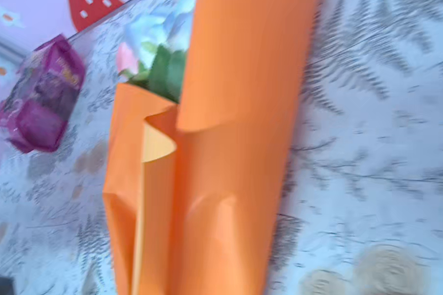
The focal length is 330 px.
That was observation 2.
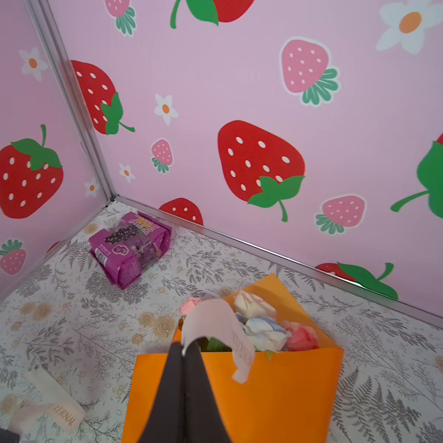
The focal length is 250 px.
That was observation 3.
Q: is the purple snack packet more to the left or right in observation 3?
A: left
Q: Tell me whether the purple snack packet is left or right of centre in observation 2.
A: left
